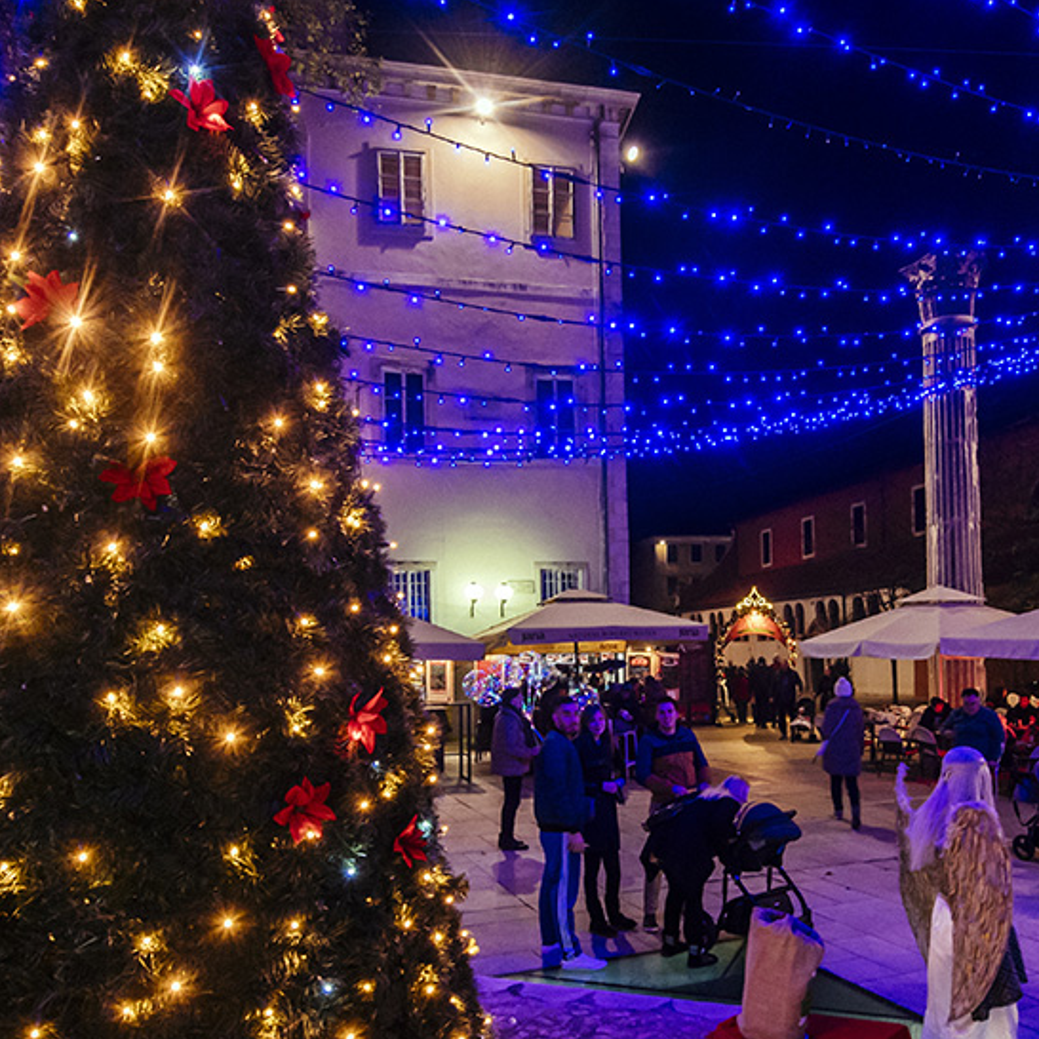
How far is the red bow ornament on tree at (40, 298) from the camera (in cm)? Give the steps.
Endpoints: (17, 315), (76, 283)
Real size ≈ 14.8 cm
Size in pixels = √((76 - 17)² + (315 - 283)²) = 67 px
Focal length ≈ 960 px
Distance from the camera = focal length · real size / size in pixels = 960 · 14.8 / 67 = 212.1 cm
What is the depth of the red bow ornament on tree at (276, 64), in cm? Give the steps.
Endpoints: (266, 34), (294, 103)
Real size ≈ 18.6 cm
Size in pixels = √((294 - 266)² + (103 - 34)²) = 74 px
Distance from the camera = focal length · real size / size in pixels = 960 · 18.6 / 74 = 241.3 cm
